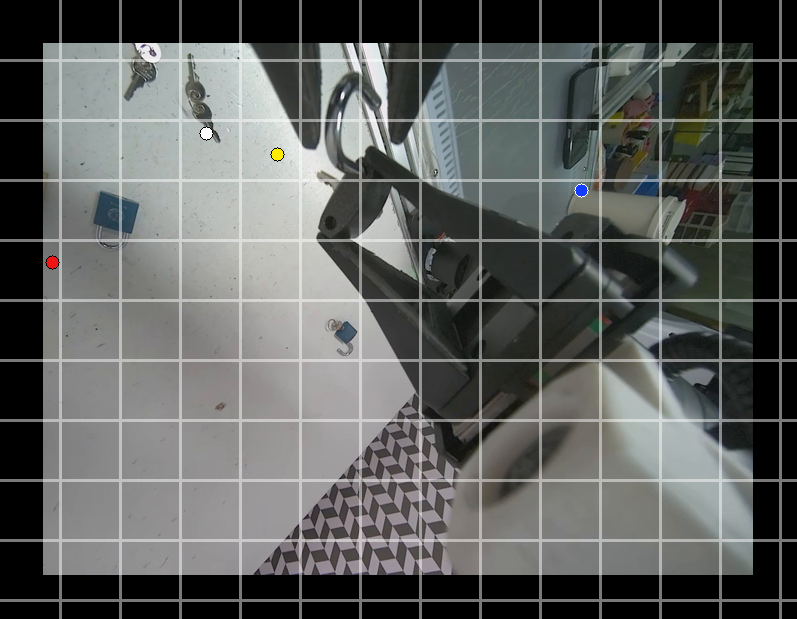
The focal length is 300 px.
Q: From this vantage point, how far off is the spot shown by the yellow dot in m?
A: 0.273
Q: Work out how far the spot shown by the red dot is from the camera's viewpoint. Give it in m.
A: 0.195
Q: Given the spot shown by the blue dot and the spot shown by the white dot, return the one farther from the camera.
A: spot shown by the blue dot
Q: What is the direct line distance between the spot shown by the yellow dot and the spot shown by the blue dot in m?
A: 0.740
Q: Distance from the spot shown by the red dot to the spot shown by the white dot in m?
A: 0.153
